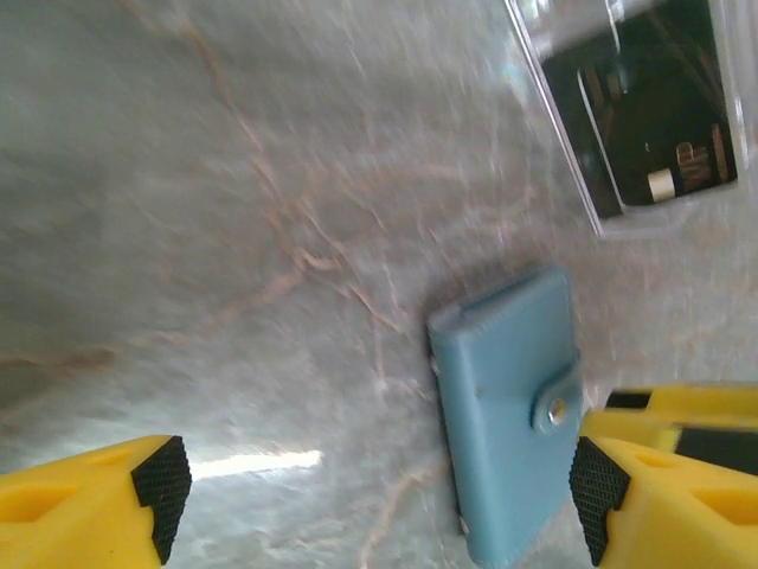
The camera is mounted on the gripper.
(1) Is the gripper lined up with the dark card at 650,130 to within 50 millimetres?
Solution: no
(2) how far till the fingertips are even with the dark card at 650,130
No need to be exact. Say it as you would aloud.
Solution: one hundred twenty-eight millimetres
